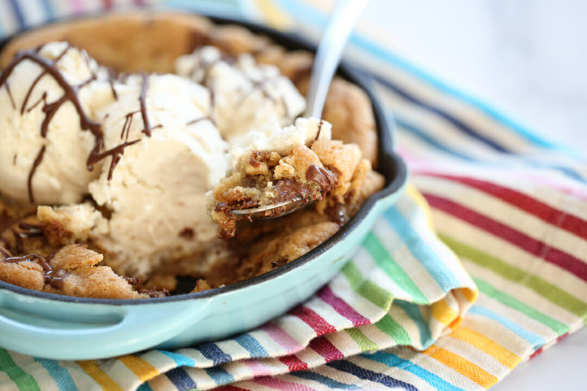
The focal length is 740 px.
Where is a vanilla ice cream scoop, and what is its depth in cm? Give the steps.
Pixel: (158, 171)
Edges: (147, 273), (165, 74)
Apparent size = √((165 - 147)² + (273 - 74)²) = 200 px
Physical size ≈ 6.2 cm
Distance from the camera = focal length × physical size / apparent size = 740 × 6.2 / 200 = 22.9 cm
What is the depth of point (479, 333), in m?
0.225
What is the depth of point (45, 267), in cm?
20.4
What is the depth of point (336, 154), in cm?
21.3
